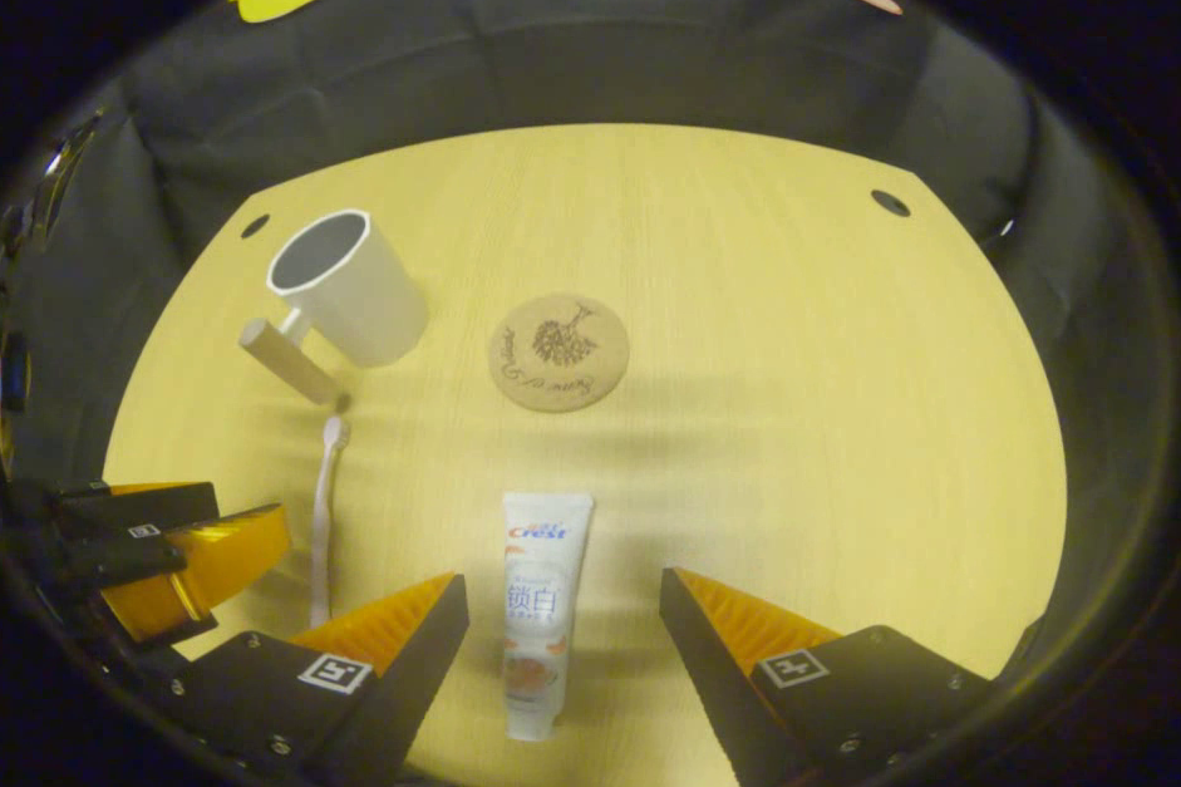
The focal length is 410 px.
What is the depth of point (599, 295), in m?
0.302
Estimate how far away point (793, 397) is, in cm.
23.9
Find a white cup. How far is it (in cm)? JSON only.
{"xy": [339, 279], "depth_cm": 20.6}
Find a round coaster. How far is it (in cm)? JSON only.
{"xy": [556, 352], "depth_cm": 28.3}
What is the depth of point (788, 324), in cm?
26.0
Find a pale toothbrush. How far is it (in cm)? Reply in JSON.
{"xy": [339, 429], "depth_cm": 28.0}
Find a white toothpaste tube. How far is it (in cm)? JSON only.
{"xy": [545, 517], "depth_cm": 23.1}
